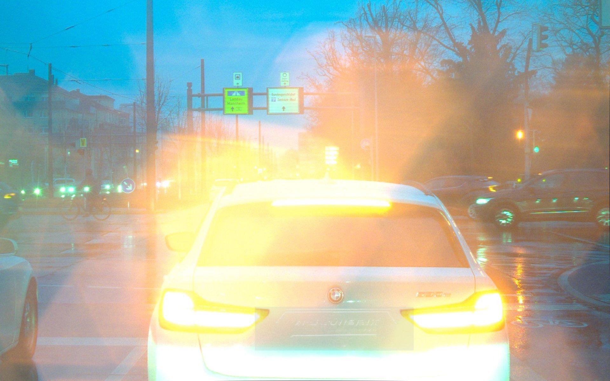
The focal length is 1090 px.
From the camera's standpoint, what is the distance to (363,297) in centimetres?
486

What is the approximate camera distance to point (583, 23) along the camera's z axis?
16475 mm

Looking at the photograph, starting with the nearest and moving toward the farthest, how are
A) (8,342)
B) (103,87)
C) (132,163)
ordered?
1. (8,342)
2. (132,163)
3. (103,87)

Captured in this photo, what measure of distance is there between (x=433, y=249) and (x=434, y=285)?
0.16 metres

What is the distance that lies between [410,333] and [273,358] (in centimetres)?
62

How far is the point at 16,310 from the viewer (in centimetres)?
799

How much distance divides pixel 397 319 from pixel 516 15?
12490 mm

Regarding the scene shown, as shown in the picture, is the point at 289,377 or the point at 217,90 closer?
the point at 289,377

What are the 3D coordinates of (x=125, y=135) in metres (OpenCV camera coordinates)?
(-8.00, -2.28, 49.03)

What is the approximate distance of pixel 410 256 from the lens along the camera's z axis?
4.86 metres

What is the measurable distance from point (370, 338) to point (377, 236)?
455 mm

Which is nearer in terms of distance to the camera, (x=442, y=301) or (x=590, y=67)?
(x=442, y=301)

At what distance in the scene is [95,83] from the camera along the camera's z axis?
1919 inches

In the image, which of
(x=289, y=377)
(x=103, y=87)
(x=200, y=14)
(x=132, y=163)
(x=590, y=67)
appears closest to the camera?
(x=289, y=377)

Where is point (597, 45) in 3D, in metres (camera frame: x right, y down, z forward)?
(4.45, -2.12, 16.43)

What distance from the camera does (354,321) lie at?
4860mm

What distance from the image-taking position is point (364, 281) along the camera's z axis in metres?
4.91

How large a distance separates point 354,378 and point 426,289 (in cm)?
51

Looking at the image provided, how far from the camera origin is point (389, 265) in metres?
4.90

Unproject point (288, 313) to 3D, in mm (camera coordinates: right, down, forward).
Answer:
(-66, 564, 4867)

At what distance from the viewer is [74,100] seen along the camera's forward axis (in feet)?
159

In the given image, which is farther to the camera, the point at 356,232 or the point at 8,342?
the point at 8,342

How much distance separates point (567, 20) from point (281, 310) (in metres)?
12.7
